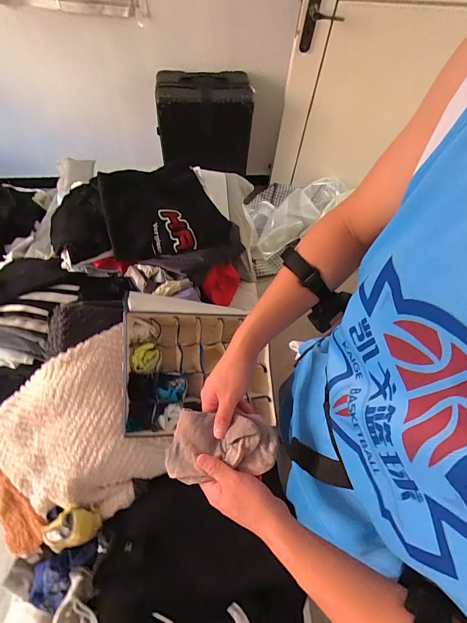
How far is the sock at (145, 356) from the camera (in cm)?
66.0
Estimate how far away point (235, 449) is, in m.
0.412
